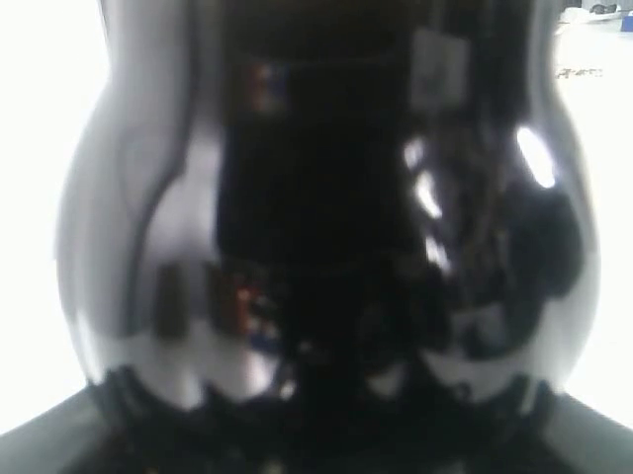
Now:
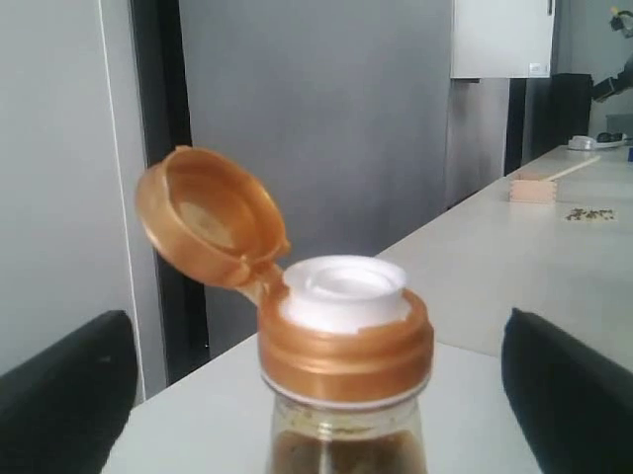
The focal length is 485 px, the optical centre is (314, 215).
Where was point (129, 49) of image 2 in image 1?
out of view
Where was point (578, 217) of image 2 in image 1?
[566, 75]
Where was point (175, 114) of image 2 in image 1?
out of view
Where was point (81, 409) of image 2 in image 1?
on the gripper
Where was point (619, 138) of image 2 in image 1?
[613, 10]
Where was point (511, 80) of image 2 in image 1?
out of view
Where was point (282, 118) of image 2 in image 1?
out of view
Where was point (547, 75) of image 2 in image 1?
out of view
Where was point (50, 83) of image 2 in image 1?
out of view
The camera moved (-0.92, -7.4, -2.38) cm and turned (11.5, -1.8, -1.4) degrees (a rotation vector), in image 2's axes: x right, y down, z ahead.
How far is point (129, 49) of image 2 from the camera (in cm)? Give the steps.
In image 1: out of view, so can't triangulate
Depth by eye ~ 86.2 cm
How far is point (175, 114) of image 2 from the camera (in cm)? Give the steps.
In image 1: out of view, so can't triangulate
Depth by eye ~ 91.9 cm
